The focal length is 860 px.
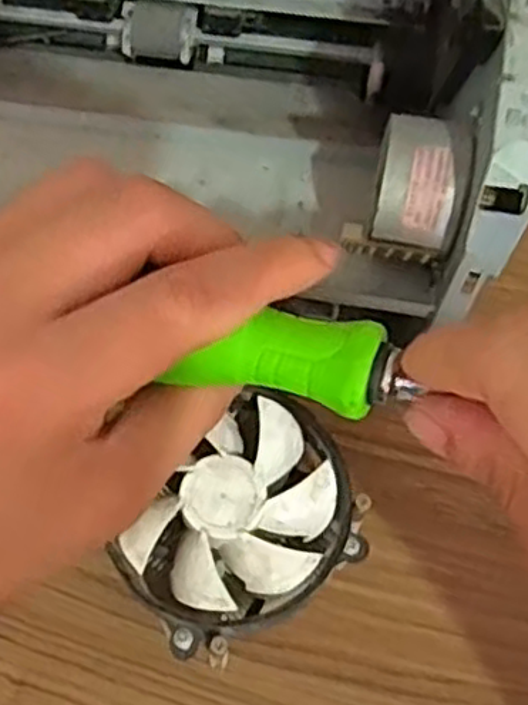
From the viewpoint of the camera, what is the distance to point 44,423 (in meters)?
0.178

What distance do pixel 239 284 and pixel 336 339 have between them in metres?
0.026

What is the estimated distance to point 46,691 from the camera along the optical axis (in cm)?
34.6

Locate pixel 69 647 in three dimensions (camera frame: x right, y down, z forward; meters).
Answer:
(-0.083, 0.124, 0.354)

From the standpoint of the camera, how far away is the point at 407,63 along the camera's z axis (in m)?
0.435

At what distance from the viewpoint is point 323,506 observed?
32.3cm

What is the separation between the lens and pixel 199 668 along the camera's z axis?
0.354 m

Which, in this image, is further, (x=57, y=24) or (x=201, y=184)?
(x=57, y=24)

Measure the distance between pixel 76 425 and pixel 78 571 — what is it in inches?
8.15

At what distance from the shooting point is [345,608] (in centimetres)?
36.9

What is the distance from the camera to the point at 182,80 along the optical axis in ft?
1.416

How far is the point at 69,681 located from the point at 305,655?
9.9 centimetres

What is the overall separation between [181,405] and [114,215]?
0.052 meters

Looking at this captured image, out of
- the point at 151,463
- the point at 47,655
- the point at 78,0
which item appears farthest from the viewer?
the point at 78,0

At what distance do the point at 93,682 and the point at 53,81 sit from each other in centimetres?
28.0

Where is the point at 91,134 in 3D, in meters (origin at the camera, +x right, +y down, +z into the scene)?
(-0.075, -0.094, 0.365)

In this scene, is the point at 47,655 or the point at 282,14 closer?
the point at 47,655

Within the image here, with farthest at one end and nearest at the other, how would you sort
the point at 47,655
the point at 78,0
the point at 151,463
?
the point at 78,0, the point at 47,655, the point at 151,463

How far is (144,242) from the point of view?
7.54 inches

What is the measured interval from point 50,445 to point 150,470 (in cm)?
3.6

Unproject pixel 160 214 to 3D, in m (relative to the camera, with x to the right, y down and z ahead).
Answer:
(-0.024, -0.031, 0.191)

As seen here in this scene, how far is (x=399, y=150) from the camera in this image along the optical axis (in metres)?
0.301

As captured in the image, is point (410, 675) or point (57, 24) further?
point (57, 24)
